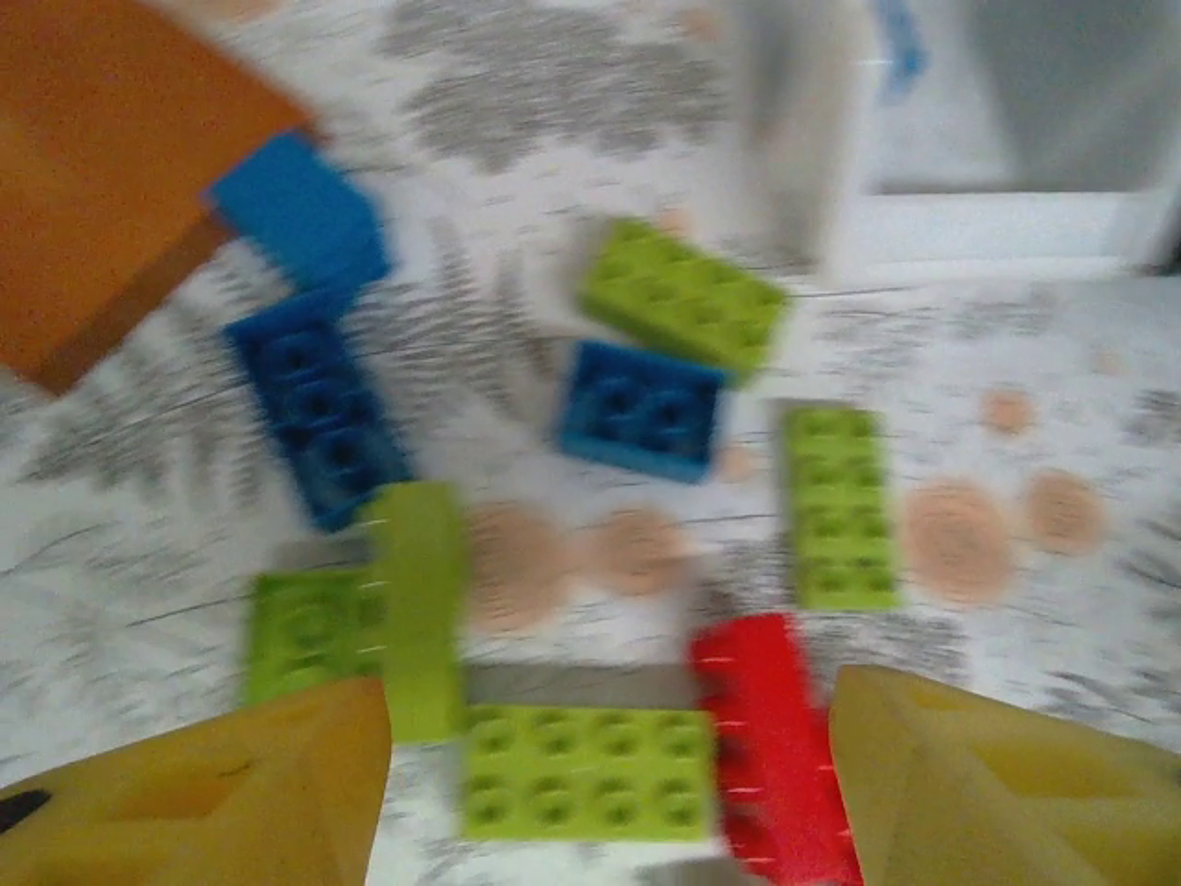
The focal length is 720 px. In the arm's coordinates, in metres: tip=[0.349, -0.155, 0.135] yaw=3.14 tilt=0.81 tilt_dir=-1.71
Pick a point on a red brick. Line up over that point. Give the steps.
Red brick: at (777, 739)
Where the gripper would land: (554, 708)
Offset right in the picture ≈ 0.055 m
Offset up in the picture ≈ -0.008 m
Picture right, in the arm's axes = (cos(yaw), sin(yaw)) = (cos(3.14), sin(3.14)) = (-1.000, 0.002)
Picture up, in the arm's axes = (-sin(yaw), cos(yaw)) = (-0.002, -1.000)
Move = offset right × picture right + offset up × picture up = 0.055 × (-1.000, 0.002) + (-0.008) × (-0.002, -1.000) = (-0.055, 0.008) m
Target = tip + move = (0.349, -0.155) + (-0.055, 0.008) = (0.294, -0.147) m
Length of the move = √((-0.055)² + 0.008²) = 0.056 m
Lined up before the move (within 0.02 m)? 0.056 ≥ 0.02, so no
